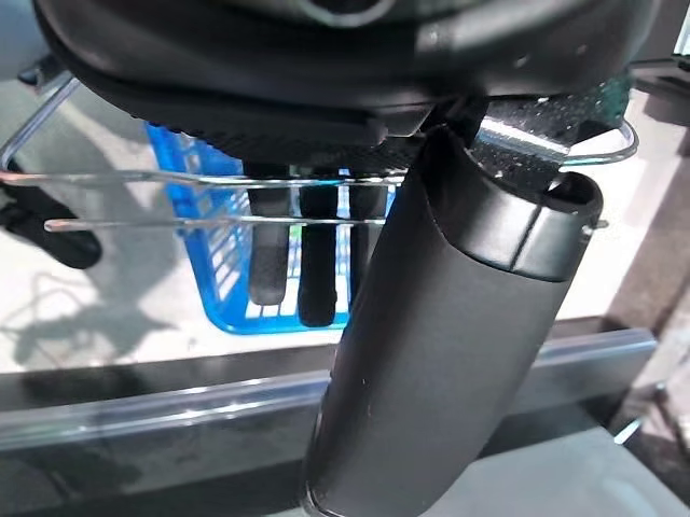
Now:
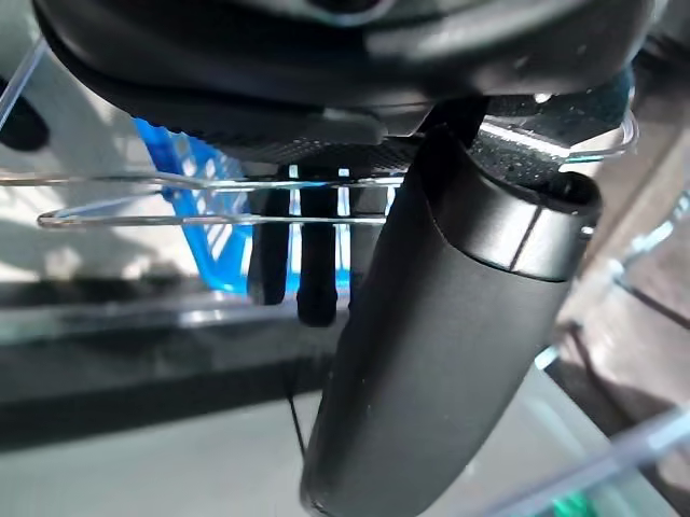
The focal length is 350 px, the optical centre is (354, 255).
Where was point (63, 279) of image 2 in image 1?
[85, 365]
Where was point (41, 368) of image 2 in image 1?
[52, 472]
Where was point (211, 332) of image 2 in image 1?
[236, 423]
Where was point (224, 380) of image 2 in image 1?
[251, 478]
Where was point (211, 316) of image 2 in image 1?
[236, 404]
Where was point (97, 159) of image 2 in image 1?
[123, 240]
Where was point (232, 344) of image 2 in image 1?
[259, 435]
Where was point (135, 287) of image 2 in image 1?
[159, 369]
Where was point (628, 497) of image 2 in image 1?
out of view
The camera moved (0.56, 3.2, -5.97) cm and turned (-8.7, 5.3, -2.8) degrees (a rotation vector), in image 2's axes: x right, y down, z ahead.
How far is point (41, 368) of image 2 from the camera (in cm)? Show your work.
In image 1: (52, 472)
Lens distortion: small
Corrected for the turn = (52, 472) rotated by (8.7, -5.3, 2.8) degrees = (9, 404)
Shift in y = 404 - 368 = 36 px
Pixels from centre = 404 - 255 = 149 px
Depth = (focal length * move down - pixels from centre * move ahead) / shift = (350 * 3.2 - 149 * (-5.97)) / 36 = (1120 - (-889.53)) / 36 = 2009.53 / 36 = 55.8 cm
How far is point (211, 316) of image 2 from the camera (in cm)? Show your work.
In image 1: (236, 404)
Lens distortion: small
Corrected for the turn = (236, 404) rotated by (8.7, -5.3, 2.8) degrees = (200, 342)
Shift in y = 342 - 316 = 26 px
Pixels from centre = 342 - 255 = 87 px
Depth = (focal length * move down - pixels from centre * move ahead) / shift = (350 * 3.2 - 87 * (-5.97)) / 26 = (1120 - (-519.39)) / 26 = 1639.39 / 26 = 63.1 cm
